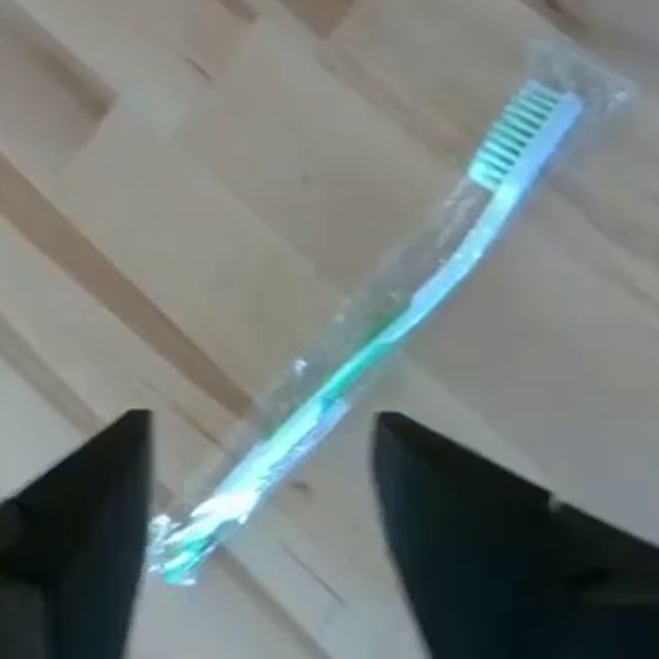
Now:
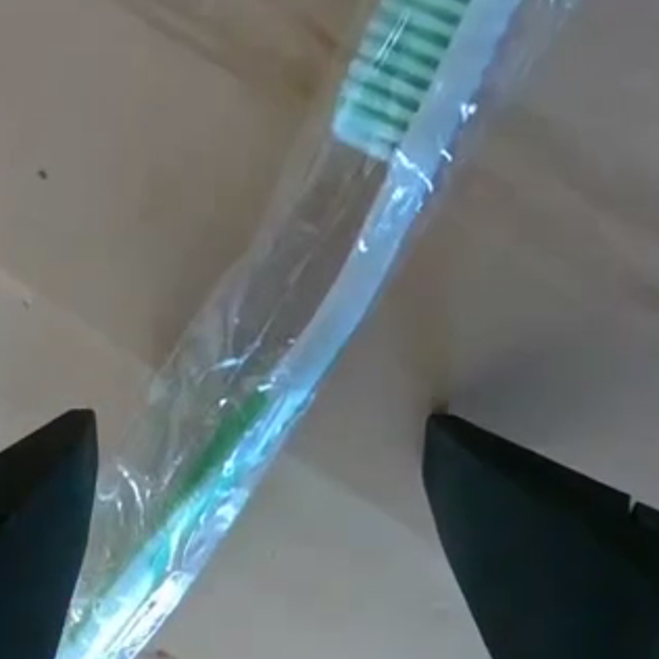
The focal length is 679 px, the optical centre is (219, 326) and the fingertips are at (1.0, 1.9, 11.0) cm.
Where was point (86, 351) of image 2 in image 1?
[308, 276]
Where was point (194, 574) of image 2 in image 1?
[350, 406]
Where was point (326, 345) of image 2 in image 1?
[444, 284]
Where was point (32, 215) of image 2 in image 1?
[291, 200]
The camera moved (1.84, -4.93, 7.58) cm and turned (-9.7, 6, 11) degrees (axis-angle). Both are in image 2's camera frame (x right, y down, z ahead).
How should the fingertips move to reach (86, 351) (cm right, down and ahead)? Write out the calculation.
In image 1: (308, 276)
Lens distortion: small
Without the rotation = (308, 276) rotated by (9.7, -6, -11) degrees = (216, 150)
Parallax in y = 150 - 351 = -201 px
Pixels from centre = 150 - 326 = -176 px
Depth = (focal length * move down - pixels from centre * move ahead) / parallax = (679 * (-4.93) - (-176) * 7.58) / (-201) = (-3347.47 - (-1334.08)) / (-201) = -2013.39 / (-201) = 10.0 cm
Right of the camera = (x - centre x) * depth / focal length = (86 - 219) * 10.0 / 679 = -2.0 cm
Down from the camera = (y - centre y) * depth / focal length = (351 - 326) * 10.0 / 679 = 0.4 cm
From the fingertips = (right, down, depth) - fingertips = (-2.0, 0.4, 10.0) - (1.0, 1.9, 11.0) = (-3.0, -1.5, -1.0) cm
Would closing now pinch that exact spot? maybe
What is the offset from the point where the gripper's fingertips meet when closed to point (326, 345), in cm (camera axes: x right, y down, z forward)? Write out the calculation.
In image 1: (444, 284)
Lens distortion: small
Without the rotation = (444, 284) rotated by (9.7, -6, -11) degrees = (350, 134)
Parallax in y = 134 - 345 = -211 px
Pixels from centre = 134 - 326 = -192 px
Depth = (focal length * move down - pixels from centre * move ahead) / parallax = (679 * (-4.93) - (-192) * 7.58) / (-211) = (-3347.47 - (-1455.36)) / (-211) = -1892.11 / (-211) = 9.0 cm
Right of the camera = (x - centre x) * depth / focal length = (326 - 219) * 9.0 / 679 = 1.4 cm
Down from the camera = (y - centre y) * depth / focal length = (345 - 326) * 9.0 / 679 = 0.3 cm
From the fingertips = (right, down, depth) - fingertips = (1.4, 0.3, 9.0) - (1.0, 1.9, 11.0) = (0.4, -1.6, -2.0) cm
Would closing now pinch that exact spot? no
